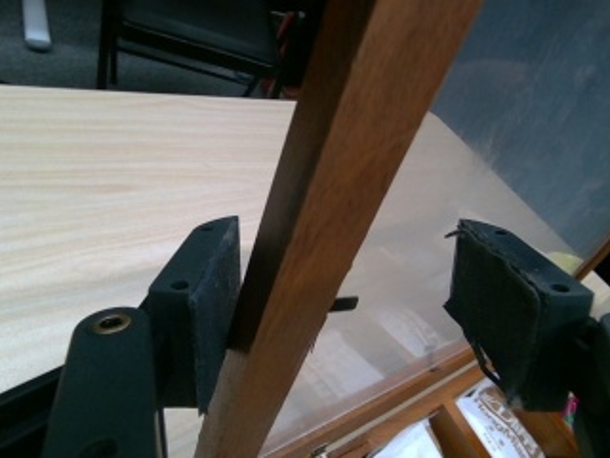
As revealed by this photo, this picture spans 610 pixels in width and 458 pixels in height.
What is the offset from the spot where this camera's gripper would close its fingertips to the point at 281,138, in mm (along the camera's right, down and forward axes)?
(-34, -94, 284)

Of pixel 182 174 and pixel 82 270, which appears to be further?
pixel 182 174

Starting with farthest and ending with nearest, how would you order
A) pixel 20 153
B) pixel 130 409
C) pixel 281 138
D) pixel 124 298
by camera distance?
1. pixel 281 138
2. pixel 20 153
3. pixel 124 298
4. pixel 130 409

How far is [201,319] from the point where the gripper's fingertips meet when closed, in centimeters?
5.1

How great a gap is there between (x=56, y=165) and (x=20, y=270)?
85 mm

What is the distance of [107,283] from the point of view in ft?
0.761

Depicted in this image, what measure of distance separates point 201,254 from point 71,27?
1.694 metres

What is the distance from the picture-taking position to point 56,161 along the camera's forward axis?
0.906 ft

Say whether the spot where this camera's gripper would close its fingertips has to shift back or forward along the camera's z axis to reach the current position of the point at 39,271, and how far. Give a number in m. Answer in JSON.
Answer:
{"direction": "forward", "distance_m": 0.108}

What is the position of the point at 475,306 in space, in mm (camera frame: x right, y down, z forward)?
(37, 17, 90)

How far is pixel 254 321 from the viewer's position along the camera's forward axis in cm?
7.9

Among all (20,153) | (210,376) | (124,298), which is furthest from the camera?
(20,153)

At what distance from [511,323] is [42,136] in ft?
1.027

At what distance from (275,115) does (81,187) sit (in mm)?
211

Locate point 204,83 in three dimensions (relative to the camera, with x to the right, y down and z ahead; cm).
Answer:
(-36.1, -52.7, 150.2)

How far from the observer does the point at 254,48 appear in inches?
38.58

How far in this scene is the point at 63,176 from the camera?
27.0 cm

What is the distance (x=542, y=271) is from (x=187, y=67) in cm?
151.0

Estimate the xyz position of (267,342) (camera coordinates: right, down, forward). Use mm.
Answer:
(-7, 22, 81)

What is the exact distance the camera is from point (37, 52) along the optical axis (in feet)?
4.149

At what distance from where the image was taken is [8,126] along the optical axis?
0.280 m

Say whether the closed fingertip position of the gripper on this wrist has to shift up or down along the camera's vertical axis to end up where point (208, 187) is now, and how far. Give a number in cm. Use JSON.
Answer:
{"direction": "up", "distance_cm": 3.9}

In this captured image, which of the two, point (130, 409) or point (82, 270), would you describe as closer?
point (130, 409)

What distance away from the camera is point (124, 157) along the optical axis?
302 millimetres

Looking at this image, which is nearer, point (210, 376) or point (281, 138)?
point (210, 376)

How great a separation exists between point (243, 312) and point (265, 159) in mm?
294

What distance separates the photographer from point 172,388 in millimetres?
73
